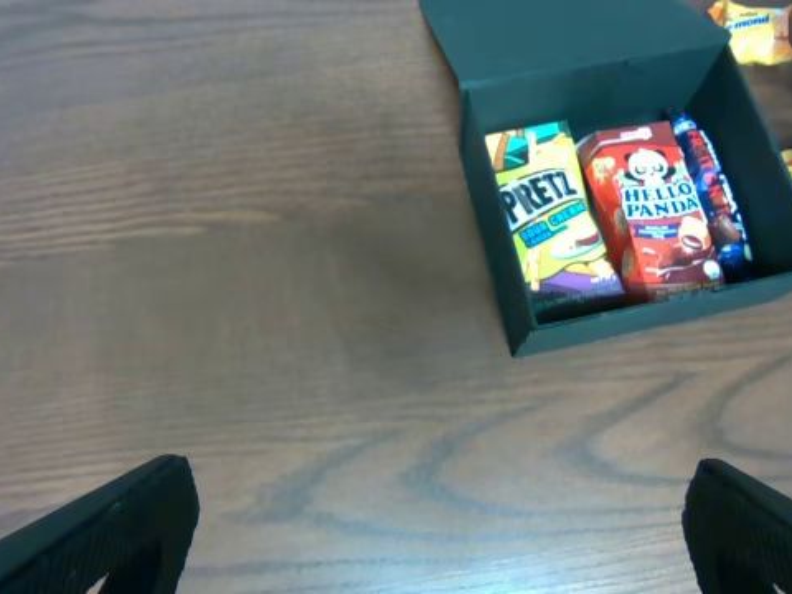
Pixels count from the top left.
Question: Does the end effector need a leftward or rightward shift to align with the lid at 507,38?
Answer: My answer: right.

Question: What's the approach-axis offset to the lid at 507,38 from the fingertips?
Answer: 38.4 cm ahead.

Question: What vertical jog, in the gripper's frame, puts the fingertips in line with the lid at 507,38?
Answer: You'd move 7.0 cm up.

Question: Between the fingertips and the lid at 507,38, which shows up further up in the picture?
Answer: In the picture, the lid at 507,38 appears further up.

